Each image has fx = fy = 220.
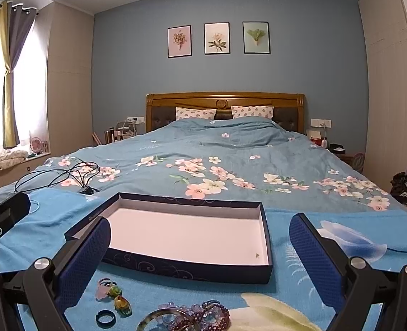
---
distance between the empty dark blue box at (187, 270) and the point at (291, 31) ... 2.58m
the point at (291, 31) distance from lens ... 1.99m
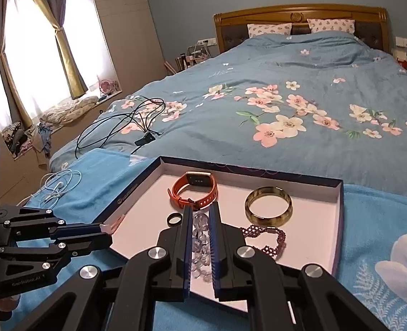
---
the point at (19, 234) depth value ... 0.16m
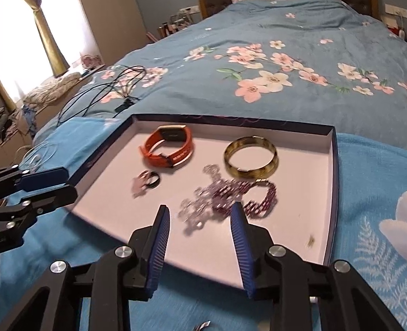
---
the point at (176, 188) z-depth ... 0.24m
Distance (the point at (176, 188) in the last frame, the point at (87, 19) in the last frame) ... 2.53m
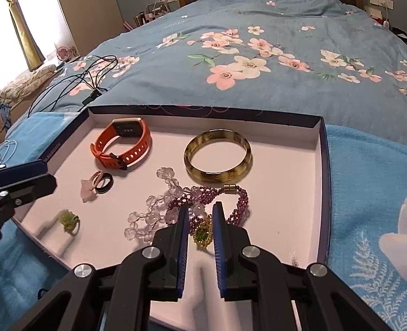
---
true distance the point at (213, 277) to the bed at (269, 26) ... 0.87m
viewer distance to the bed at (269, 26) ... 0.70m
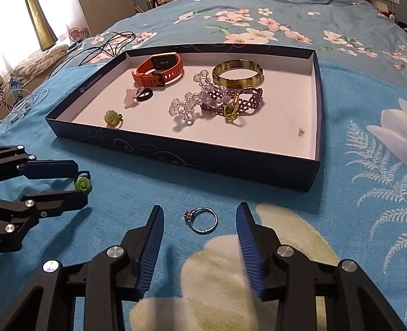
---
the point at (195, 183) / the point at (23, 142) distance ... 0.29m
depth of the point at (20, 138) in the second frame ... 1.54m
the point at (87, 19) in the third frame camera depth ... 1.77m
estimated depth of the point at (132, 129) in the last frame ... 0.22m
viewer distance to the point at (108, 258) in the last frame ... 0.07m
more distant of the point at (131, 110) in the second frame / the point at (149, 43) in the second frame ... The point at (149, 43) in the second frame
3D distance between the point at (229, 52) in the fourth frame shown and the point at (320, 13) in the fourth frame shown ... 1.09m
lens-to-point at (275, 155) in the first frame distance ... 1.26m
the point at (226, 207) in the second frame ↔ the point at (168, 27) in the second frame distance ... 2.87m
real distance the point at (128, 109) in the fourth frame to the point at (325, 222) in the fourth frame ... 0.24m
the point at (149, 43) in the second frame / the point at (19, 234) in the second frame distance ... 2.95m
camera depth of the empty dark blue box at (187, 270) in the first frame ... 0.25m
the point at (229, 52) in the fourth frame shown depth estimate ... 0.49m
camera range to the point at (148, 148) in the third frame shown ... 0.29m
